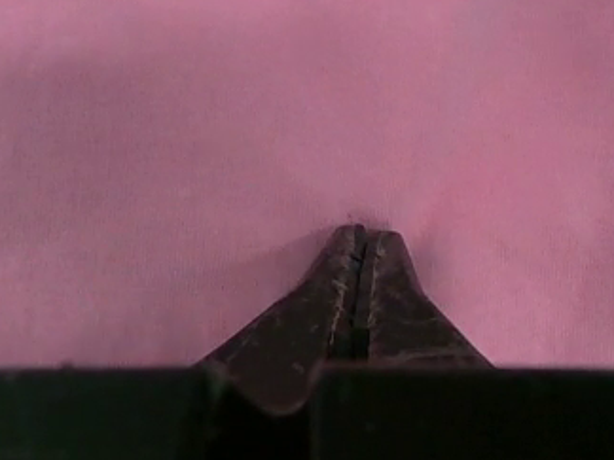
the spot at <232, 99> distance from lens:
141 millimetres.
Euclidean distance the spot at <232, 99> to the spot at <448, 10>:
47 millimetres.
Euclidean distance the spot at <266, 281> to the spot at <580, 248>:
70 millimetres.
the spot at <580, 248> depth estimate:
160 millimetres.
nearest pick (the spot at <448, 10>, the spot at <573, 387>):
The spot at <573, 387>.
